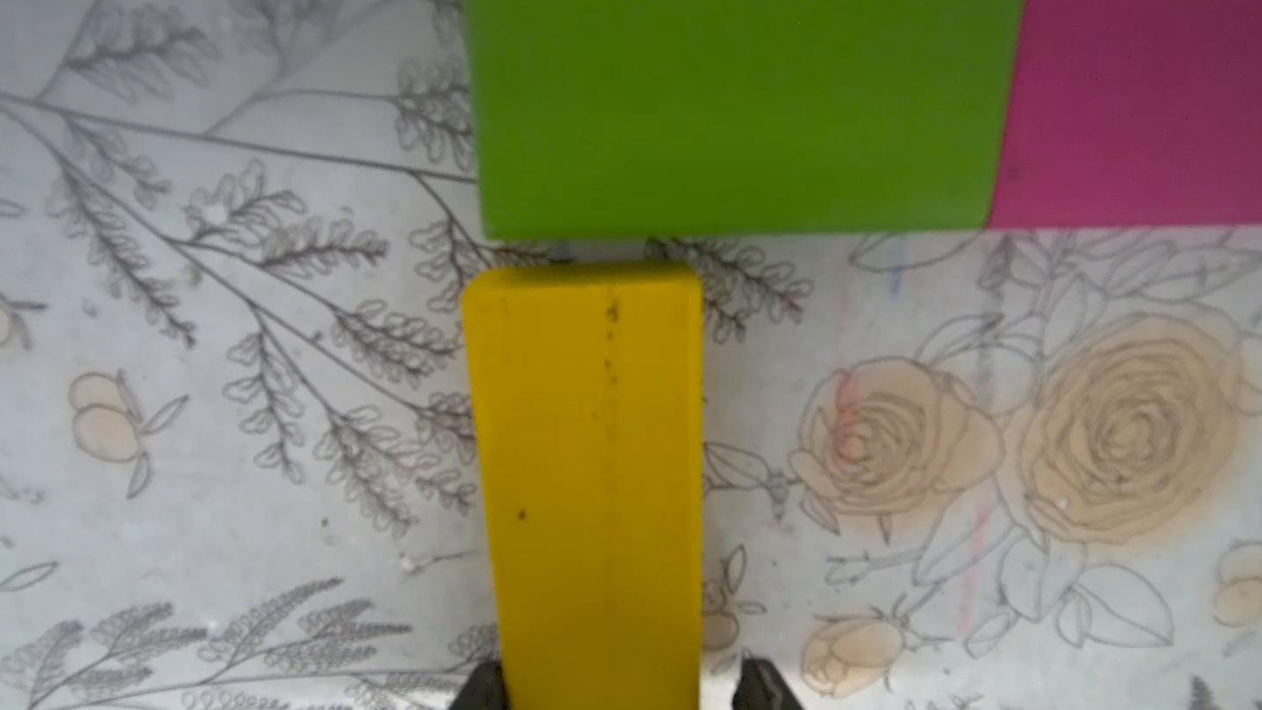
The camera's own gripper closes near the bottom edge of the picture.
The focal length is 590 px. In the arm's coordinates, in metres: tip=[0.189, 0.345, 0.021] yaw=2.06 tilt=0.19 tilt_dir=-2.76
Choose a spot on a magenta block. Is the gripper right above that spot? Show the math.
Magenta block: pixel (1236, 86)
Where the gripper would land: (626, 694)
Gap right in the picture ≈ 0.071 m
Gap up in the picture ≈ 0.085 m
Picture right, in the arm's axes = (cos(yaw), sin(yaw)) = (cos(2.06), sin(2.06)) = (-0.470, 0.883)
Picture up, in the arm's axes = (-sin(yaw), cos(yaw)) = (-0.883, -0.470)
Move = gap right × picture right + gap up × picture up = 0.071 × (-0.470, 0.883) + 0.085 × (-0.883, -0.470) = (-0.108, 0.023) m
Target = tip + move = (0.189, 0.345) + (-0.108, 0.023) = (0.081, 0.368) m
Length of the move = √((-0.108)² + 0.023²) = 0.110 m
Lined up (within 0.02 m)? 0.110 ≥ 0.02, so no
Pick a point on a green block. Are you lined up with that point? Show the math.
Green block: pixel (738, 86)
Where the gripper would land: (626, 694)
Gap right in the picture ≈ 0.012 m
Gap up in the picture ≈ 0.083 m
Picture right, in the arm's axes = (cos(yaw), sin(yaw)) = (cos(2.06), sin(2.06)) = (-0.470, 0.883)
Picture up, in the arm's axes = (-sin(yaw), cos(yaw)) = (-0.883, -0.470)
Move = gap right × picture right + gap up × picture up = 0.012 × (-0.470, 0.883) + 0.083 × (-0.883, -0.470) = (-0.079, -0.028) m
Target = tip + move = (0.189, 0.345) + (-0.079, -0.028) = (0.110, 0.317) m
Length of the move = √((-0.079)² + (-0.028)²) = 0.084 m
Lined up (within 0.02 m)? 0.084 ≥ 0.02, so no
